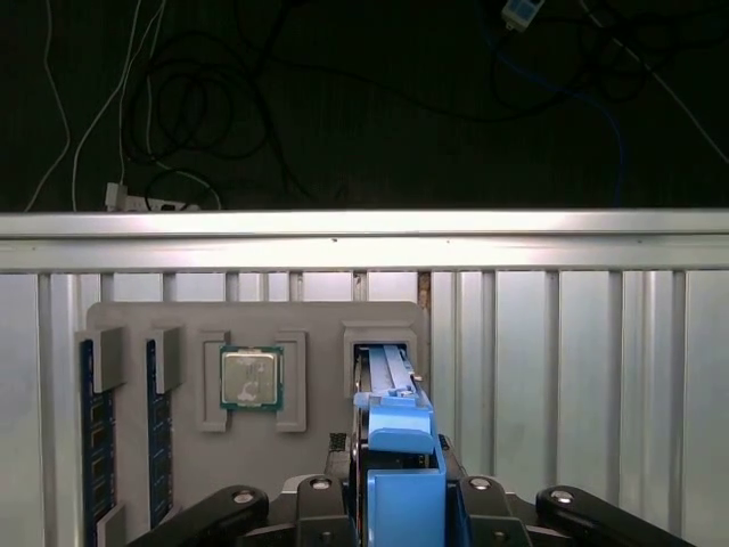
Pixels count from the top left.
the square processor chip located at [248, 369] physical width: 3.5 cm
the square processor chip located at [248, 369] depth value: 26.1 cm
